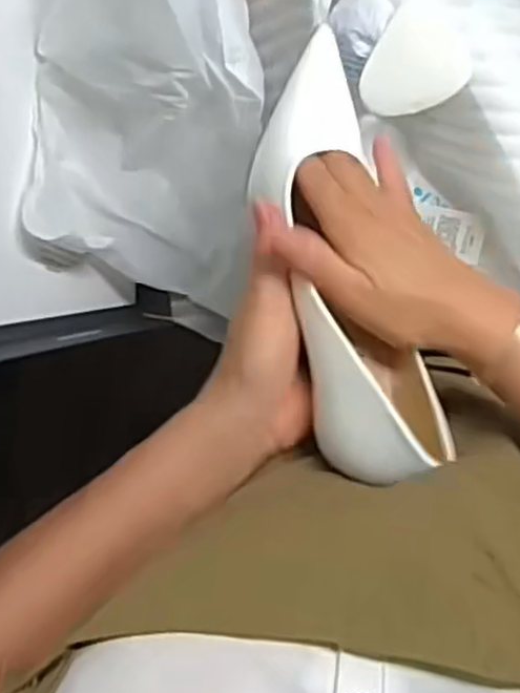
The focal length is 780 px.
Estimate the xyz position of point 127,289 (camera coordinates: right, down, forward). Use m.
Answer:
(-0.101, -0.049, 0.620)

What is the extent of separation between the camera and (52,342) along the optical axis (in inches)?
21.00

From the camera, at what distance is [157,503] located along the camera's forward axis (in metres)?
0.392

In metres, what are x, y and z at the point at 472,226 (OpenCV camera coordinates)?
(0.165, -0.095, 0.585)

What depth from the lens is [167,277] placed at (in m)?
0.607

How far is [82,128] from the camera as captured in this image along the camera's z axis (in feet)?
1.789

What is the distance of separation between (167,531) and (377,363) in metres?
0.145

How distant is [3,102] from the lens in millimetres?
513

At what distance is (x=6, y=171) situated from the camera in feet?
1.717

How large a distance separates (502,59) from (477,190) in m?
0.099

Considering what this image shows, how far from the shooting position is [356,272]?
393 mm

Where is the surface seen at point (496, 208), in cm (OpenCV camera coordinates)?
(17.5, -10.4, 55.3)

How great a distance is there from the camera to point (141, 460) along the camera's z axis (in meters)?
0.405

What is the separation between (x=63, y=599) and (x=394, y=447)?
0.165 meters

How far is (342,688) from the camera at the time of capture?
25.8 cm

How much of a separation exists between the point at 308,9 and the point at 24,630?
398 mm

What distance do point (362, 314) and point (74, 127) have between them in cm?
26.9
